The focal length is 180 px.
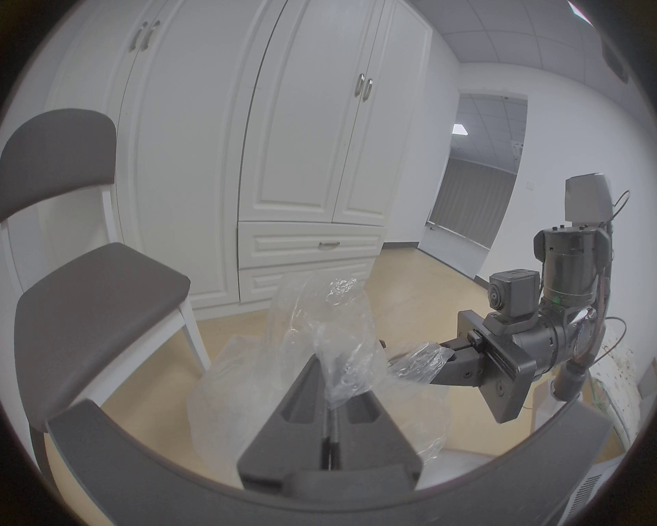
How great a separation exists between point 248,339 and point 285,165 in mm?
674

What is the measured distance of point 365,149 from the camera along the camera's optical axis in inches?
26.93

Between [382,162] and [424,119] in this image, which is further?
[424,119]

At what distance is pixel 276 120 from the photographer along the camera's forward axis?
0.459m

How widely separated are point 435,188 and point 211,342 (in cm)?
284.7

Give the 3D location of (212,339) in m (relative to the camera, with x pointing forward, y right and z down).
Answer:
(0.605, -0.466, 0.304)

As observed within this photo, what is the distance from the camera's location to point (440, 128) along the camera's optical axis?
1.635m

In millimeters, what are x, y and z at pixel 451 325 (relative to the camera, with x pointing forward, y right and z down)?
(986, 809, 404)

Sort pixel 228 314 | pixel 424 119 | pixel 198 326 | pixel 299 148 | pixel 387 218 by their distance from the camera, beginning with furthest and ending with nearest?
pixel 424 119, pixel 387 218, pixel 228 314, pixel 198 326, pixel 299 148

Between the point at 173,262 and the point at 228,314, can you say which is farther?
the point at 228,314

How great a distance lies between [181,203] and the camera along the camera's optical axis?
1.415 ft

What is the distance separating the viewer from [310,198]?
67.4 cm

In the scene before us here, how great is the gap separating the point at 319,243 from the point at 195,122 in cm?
63.5

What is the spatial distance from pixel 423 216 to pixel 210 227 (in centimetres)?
253.3

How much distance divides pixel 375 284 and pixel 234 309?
3.112 ft

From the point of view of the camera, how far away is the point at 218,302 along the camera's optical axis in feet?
2.182

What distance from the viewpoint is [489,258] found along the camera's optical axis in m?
1.644

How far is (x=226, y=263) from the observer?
610 mm

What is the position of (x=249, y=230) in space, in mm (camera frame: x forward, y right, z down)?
(593, -280, -116)

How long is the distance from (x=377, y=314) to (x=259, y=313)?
0.644 meters

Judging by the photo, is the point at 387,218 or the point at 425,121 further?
the point at 425,121

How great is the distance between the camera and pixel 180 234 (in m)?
0.470

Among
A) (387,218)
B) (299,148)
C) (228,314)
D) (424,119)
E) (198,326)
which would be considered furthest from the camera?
(424,119)
